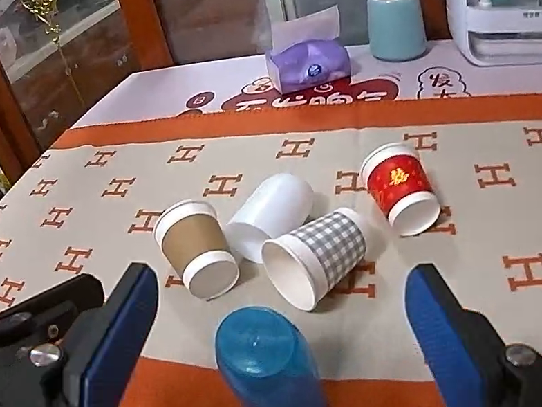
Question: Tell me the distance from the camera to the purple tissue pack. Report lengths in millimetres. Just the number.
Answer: 722

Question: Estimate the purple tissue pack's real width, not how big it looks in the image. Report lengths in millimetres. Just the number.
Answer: 82

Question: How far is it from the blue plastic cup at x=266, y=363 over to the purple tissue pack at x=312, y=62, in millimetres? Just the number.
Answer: 572

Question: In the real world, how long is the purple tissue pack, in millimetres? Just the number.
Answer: 145

